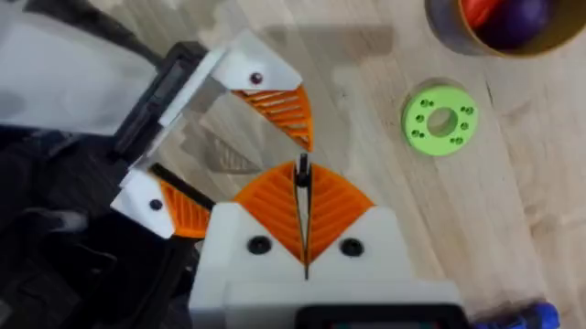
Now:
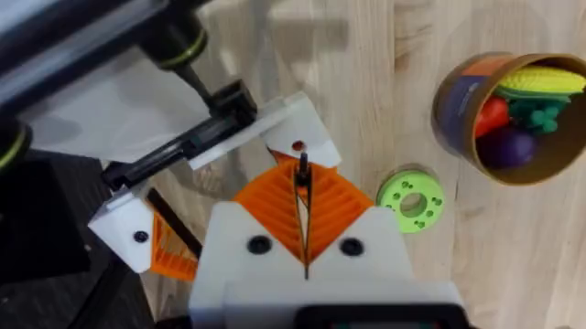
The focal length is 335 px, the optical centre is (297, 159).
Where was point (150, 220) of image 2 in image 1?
[159, 189]
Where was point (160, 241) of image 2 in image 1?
[176, 207]
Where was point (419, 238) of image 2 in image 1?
[464, 156]
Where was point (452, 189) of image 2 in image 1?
[484, 93]
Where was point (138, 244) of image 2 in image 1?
[156, 212]
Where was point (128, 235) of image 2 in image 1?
[144, 206]
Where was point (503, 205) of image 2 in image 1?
[552, 91]
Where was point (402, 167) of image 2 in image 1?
[417, 87]
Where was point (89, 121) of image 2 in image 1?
[22, 88]
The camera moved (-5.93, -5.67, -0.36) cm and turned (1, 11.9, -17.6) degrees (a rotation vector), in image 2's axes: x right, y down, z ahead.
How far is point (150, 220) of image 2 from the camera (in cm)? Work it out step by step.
Match in image 1: (159, 189)
Lens distortion: small
Corrected for the turn = (159, 189) rotated by (-1, -11.9, 17.6) degrees = (65, 139)
Parallax in x = 65 - 150 = -85 px
Pixels from centre = 65 - 297 = -232 px
Depth = (focal length * move right - pixels from centre * move ahead) / parallax = (335 * (-5.93) - (-232) * (-0.36)) / (-85) = (-1986.55 - 83.52) / (-85) = -2070.07 / (-85) = 24.4 cm
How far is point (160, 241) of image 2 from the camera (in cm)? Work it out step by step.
Match in image 1: (176, 207)
Lens distortion: small
Corrected for the turn = (176, 207) rotated by (-1, -11.9, 17.6) degrees = (79, 164)
Parallax in x = 79 - 160 = -81 px
Pixels from centre = 79 - 297 = -218 px
Depth = (focal length * move right - pixels from centre * move ahead) / parallax = (335 * (-5.93) - (-218) * (-0.36)) / (-81) = (-1986.55 - 78.48) / (-81) = -2065.03 / (-81) = 25.5 cm
